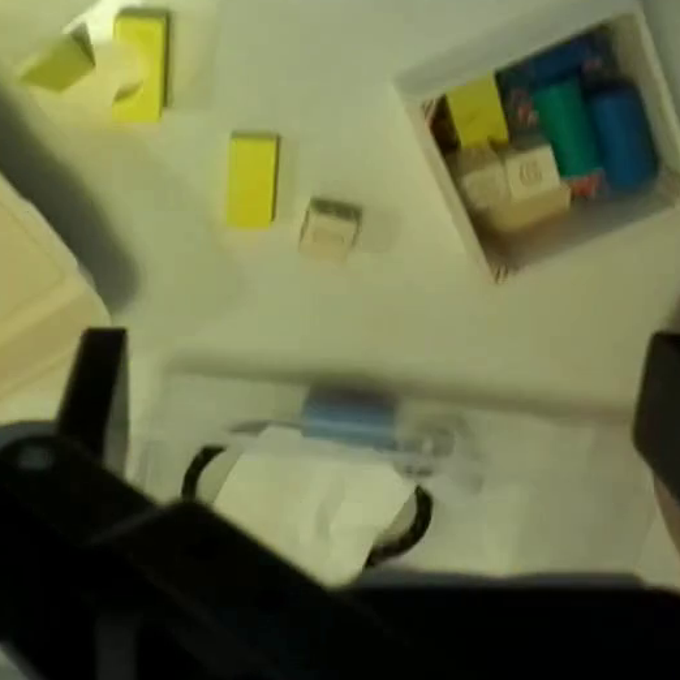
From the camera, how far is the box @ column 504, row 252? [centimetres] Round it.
61 cm.

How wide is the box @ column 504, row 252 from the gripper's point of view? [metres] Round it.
Probably around 0.14 m.

